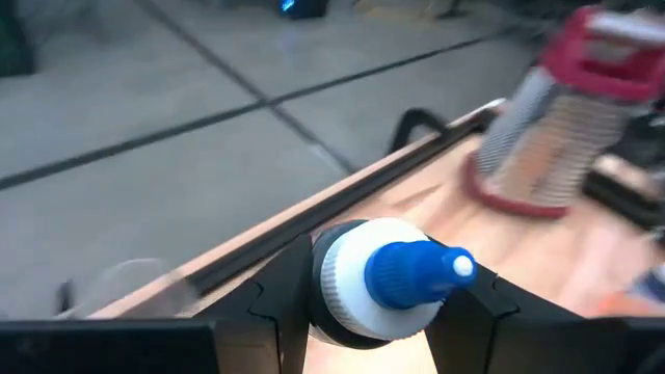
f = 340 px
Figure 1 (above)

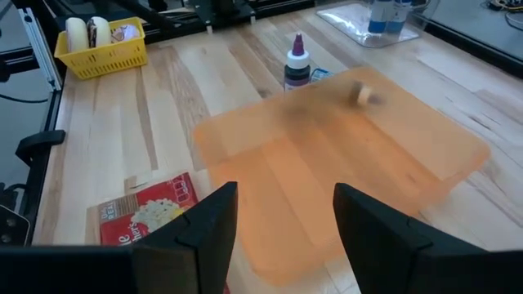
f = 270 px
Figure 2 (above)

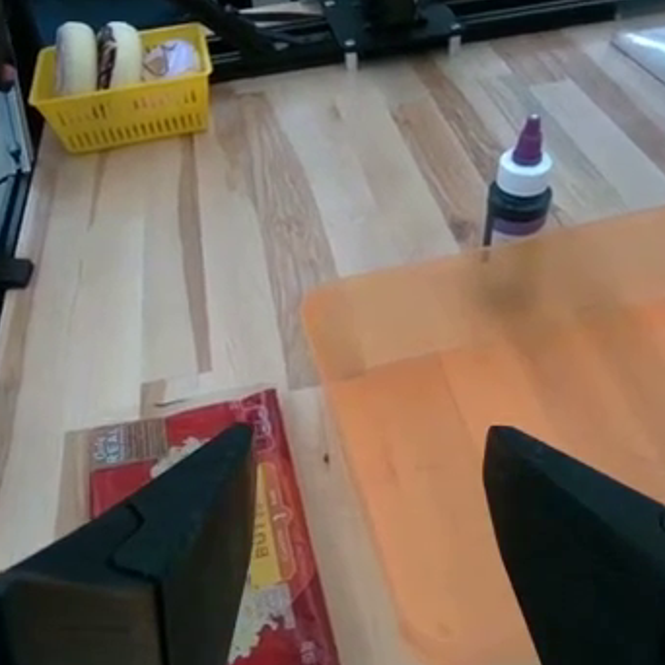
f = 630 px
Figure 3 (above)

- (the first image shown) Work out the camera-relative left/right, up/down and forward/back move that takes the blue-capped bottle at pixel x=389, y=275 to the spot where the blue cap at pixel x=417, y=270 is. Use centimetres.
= right: 0.4 / up: 0.2 / back: 0.5
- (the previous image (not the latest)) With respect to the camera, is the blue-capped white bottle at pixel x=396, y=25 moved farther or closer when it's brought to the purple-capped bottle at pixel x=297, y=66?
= closer
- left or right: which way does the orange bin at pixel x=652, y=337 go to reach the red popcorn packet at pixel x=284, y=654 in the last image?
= left
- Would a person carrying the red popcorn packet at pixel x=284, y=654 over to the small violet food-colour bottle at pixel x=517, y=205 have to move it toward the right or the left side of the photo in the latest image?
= right
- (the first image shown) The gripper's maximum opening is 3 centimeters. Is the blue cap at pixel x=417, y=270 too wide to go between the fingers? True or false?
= False.
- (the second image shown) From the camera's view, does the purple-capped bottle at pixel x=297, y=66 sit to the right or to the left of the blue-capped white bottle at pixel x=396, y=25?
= left
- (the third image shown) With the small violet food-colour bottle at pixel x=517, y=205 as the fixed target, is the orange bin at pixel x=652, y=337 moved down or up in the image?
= up
